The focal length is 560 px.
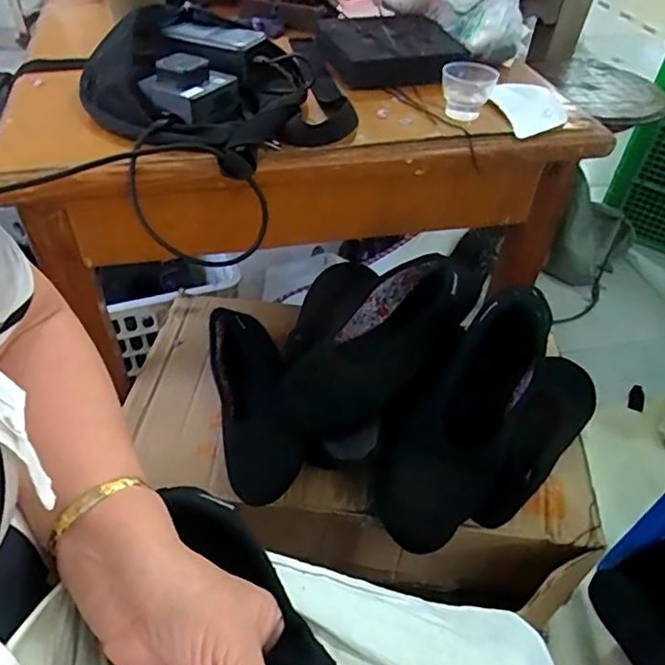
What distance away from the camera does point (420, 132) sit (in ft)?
1.845

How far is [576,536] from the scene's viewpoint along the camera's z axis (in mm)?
588

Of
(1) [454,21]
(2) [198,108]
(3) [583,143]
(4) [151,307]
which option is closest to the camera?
(2) [198,108]

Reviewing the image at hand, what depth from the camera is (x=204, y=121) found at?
0.523 metres

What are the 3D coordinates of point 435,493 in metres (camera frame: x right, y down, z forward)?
(0.103, 0.162, 0.556)

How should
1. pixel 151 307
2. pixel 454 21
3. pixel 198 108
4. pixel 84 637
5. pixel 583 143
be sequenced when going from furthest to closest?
pixel 151 307, pixel 454 21, pixel 583 143, pixel 198 108, pixel 84 637

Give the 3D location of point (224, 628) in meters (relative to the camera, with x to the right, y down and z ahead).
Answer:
(-0.052, 0.142, 0.263)

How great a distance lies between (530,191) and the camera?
0.600 meters

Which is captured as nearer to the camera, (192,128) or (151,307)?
(192,128)

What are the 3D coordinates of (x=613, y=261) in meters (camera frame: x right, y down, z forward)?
(0.684, -0.173, 1.378)

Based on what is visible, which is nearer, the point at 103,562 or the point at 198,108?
the point at 103,562

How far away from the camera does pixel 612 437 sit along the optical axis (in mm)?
982

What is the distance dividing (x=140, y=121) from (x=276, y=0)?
0.353 meters

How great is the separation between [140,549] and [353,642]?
0.492 ft

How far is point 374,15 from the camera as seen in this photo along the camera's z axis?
0.708m

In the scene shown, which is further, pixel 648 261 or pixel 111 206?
pixel 648 261

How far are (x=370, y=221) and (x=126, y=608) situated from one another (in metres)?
0.439

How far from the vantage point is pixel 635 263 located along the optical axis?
1.385 m

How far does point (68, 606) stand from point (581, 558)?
19.41 inches

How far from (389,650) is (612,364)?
38.56 inches

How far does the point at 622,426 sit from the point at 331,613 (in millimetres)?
825

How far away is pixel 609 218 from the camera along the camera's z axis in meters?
1.330

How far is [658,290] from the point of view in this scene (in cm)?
130.3
